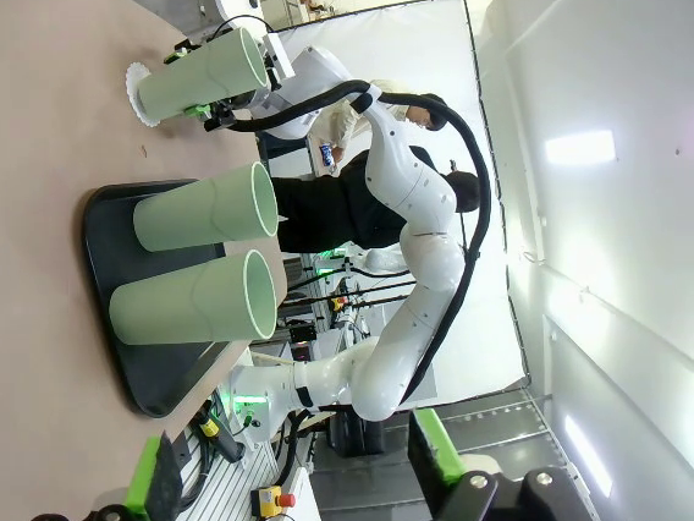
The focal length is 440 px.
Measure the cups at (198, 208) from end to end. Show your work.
True size ~ 17.0 cm
Edges: (134, 218), (275, 198)
Size in pixels = sqrt((275 - 134)**2 + (218 - 198)**2) = 142 px
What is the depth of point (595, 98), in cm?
235.4
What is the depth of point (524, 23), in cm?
292.7
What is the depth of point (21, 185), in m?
0.323
